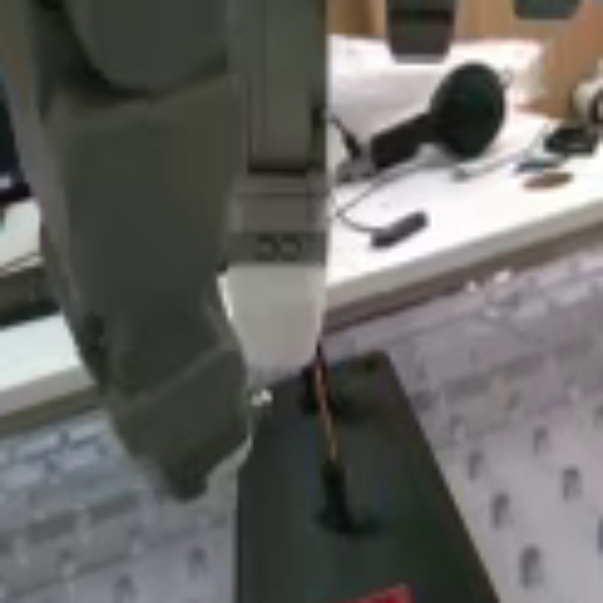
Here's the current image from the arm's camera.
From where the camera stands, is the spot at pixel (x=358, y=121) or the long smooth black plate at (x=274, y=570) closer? the long smooth black plate at (x=274, y=570)
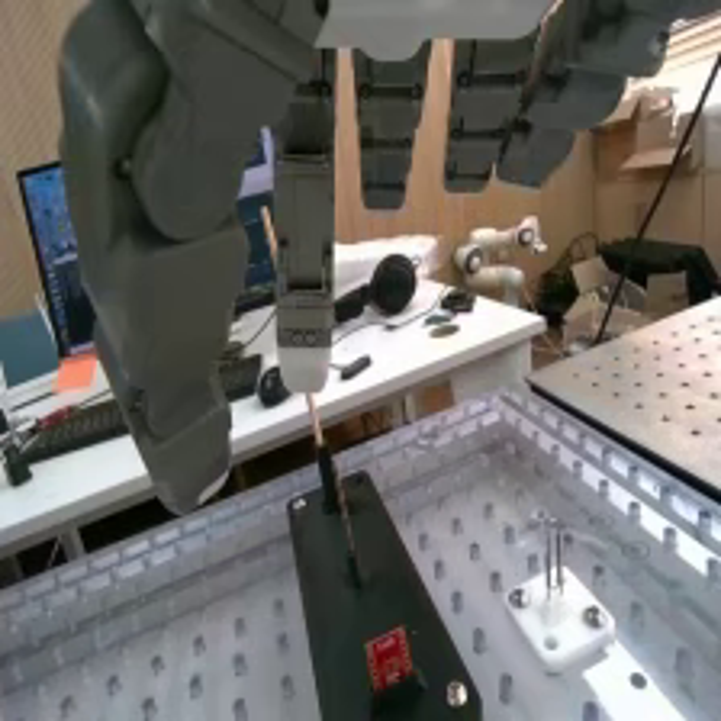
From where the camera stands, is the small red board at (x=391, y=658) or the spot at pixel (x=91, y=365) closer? the small red board at (x=391, y=658)
